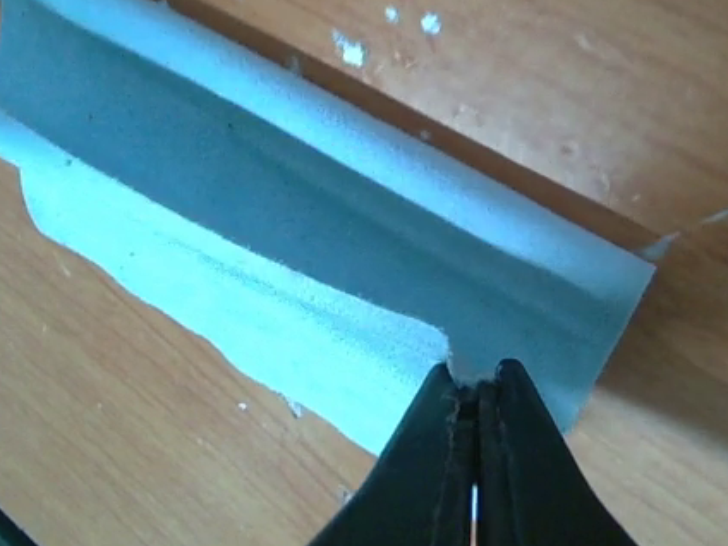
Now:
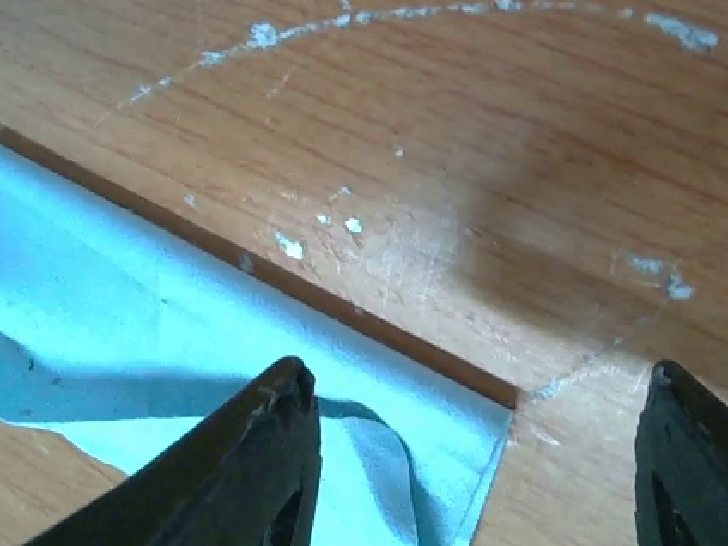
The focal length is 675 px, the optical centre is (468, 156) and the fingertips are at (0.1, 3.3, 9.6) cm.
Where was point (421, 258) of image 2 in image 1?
[512, 67]
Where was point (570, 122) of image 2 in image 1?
out of view
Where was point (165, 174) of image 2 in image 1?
out of view
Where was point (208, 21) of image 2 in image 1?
out of view
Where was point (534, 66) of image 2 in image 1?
out of view
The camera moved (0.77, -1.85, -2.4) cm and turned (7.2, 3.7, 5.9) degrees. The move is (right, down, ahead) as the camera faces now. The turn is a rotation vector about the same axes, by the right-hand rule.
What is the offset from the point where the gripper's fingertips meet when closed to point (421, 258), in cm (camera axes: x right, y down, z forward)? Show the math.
In image 1: (512, 67)
Lens distortion: small
With the camera's turn undone = (512, 67) rotated by (-7.2, -3.7, -5.9) degrees = (463, 151)
Disparity in y = 151 - 258 = -107 px
Pixels from centre = 151 - 156 = -5 px
Depth = (focal length · move down - pixels from centre · move ahead) / disparity = (675 · (-1.85) - (-5) · (-2.4)) / (-107) = (-1248.75 - 12) / (-107) = -1260.75 / (-107) = 11.8 cm
Right of the camera = (x - centre x) · depth / focal length = (421 - 468) · 11.8 / 675 = -0.8 cm
Down from the camera = (y - centre y) · depth / focal length = (258 - 156) · 11.8 / 675 = 1.8 cm
From the fingertips = (right, down, depth) - fingertips = (-0.8, 1.8, 11.8) - (0.1, 3.3, 9.6) = (-0.9, -1.5, 2.2) cm
Would the fingertips close on that exact spot? no
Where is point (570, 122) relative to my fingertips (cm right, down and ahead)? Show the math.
In image 1: out of view, so can't triangulate
Depth by eye ≈ 10.5 cm
Right of the camera = (x - centre x) · depth / focal length = (570 - 468) · 10.5 / 675 = 1.6 cm
Down from the camera = (y - centre y) · depth / focal length = (122 - 156) · 10.5 / 675 = -0.5 cm
From the fingertips = (right, down, depth) - fingertips = (1.6, -0.5, 10.5) - (0.1, 3.3, 9.6) = (1.5, -3.8, 0.9) cm
Would the fingertips close on that exact spot? no
